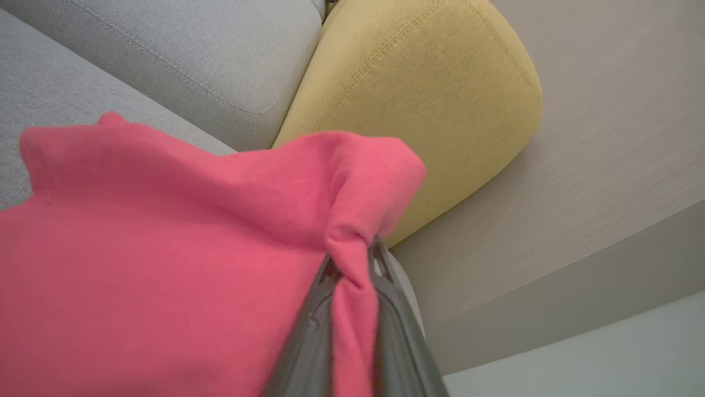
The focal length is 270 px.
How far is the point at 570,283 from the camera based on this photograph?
0.33 metres

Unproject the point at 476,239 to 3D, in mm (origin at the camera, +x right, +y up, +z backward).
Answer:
(203, -31, -446)

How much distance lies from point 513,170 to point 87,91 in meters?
0.57

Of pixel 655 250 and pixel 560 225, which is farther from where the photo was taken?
pixel 560 225

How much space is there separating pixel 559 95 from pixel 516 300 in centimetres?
35.9

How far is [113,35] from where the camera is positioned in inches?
13.69

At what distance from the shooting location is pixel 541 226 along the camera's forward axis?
1.221 ft

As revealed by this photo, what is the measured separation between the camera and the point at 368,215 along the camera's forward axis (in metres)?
0.08

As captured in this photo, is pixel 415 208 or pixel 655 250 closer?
pixel 655 250

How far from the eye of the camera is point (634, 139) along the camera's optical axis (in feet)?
1.07

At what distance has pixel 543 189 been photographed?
396 mm

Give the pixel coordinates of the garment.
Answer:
(164, 265)

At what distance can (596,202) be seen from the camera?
0.33m

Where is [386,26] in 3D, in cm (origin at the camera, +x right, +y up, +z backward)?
(4.2, 24.5, -33.8)

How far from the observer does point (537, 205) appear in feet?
1.29

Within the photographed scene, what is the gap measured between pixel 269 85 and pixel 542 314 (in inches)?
24.14

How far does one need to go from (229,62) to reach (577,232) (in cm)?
59.5

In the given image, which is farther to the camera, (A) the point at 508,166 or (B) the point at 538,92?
(A) the point at 508,166
